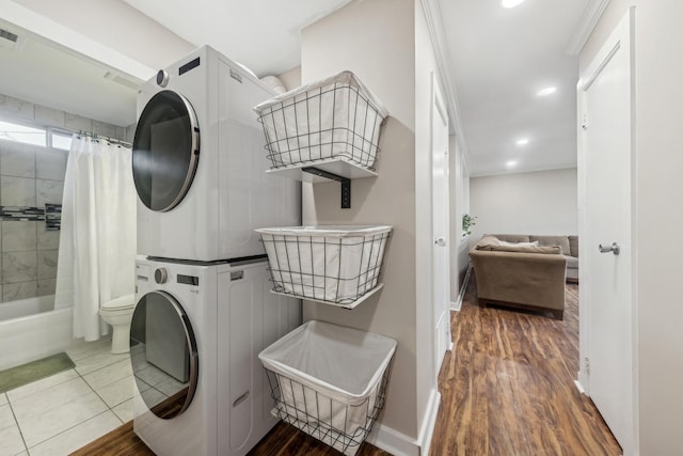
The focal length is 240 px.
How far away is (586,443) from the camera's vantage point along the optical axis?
1.24 metres

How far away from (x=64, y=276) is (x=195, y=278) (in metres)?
2.39

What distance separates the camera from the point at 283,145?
3.40 feet

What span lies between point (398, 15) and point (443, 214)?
1463 millimetres

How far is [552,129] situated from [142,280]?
4802mm

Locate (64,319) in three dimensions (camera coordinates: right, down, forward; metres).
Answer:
(-2.51, 0.83, 2.20)

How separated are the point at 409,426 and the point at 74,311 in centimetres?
294

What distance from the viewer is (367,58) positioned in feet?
4.09

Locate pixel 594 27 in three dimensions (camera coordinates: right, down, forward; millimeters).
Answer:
(1536, -1216, 1470)

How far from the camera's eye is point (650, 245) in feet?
3.16

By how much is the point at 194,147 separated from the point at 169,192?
9.8 inches

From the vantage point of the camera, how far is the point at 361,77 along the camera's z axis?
1258 mm

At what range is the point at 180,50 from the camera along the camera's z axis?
168 centimetres

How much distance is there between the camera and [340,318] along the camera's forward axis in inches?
51.9

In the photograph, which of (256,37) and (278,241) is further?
(256,37)

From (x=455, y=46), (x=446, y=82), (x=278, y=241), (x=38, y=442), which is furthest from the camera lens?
(x=446, y=82)

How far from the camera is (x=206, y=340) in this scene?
3.10 ft

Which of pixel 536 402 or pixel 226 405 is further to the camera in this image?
pixel 536 402

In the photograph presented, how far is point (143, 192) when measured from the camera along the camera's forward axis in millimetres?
1184

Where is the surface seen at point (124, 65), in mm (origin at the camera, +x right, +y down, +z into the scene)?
(-1240, -926, 1385)

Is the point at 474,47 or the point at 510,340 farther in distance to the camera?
the point at 510,340

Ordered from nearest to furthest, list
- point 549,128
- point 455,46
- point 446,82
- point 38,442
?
point 38,442 → point 455,46 → point 446,82 → point 549,128

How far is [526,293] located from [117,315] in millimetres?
4402
